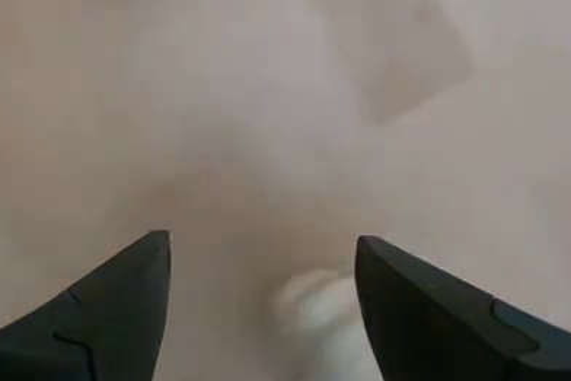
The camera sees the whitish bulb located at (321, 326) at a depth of 7.3 inches.
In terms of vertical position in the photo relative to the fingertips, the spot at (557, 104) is further up.
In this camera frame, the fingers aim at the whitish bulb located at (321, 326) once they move down.
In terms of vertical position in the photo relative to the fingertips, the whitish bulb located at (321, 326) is further down.
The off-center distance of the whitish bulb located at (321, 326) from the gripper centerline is 1.1 inches right.
